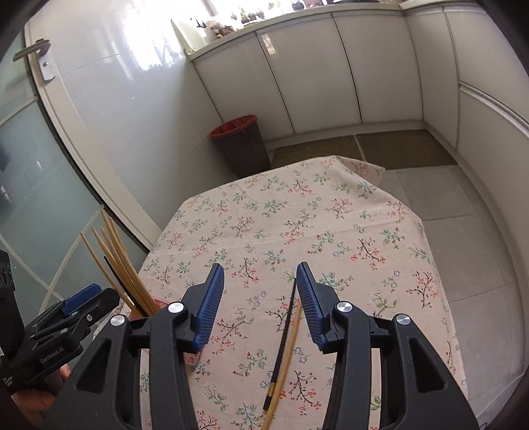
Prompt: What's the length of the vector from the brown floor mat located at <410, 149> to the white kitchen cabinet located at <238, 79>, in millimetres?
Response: It comes to 977 mm.

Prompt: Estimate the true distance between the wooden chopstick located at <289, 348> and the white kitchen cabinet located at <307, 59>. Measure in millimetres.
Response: approx 1126 mm

